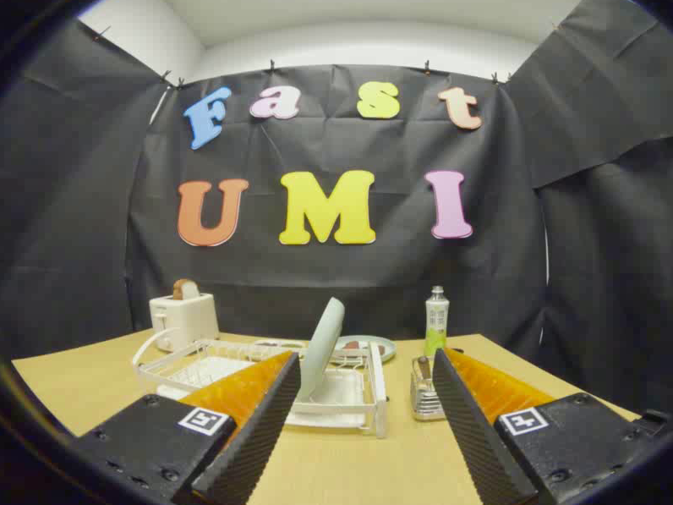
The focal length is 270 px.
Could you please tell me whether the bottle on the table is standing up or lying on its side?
The bottle is standing upright.

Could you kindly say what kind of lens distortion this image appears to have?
Wide-angle, fisheye-like distortion

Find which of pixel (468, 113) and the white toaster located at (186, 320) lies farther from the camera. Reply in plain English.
Looking at pixel (468, 113) and the white toaster located at (186, 320), the one further back is pixel (468, 113).

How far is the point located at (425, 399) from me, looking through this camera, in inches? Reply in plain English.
The image puts the point located at (425, 399) at a depth of 13.4 inches.

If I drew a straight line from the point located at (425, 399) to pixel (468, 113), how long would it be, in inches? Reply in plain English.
The estimated distance from pixel (468, 113) to the point located at (425, 399) is 48.5 inches.

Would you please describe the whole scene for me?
A two-fingered gripper with orange pads reaches over a light wooden table that holds several kitchen items, including a rack with a pale plate standing in it. Dark sheeting hangs behind and beside the table, with large colourful letters fixed to the back.

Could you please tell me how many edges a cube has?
A cube has twelve edges.

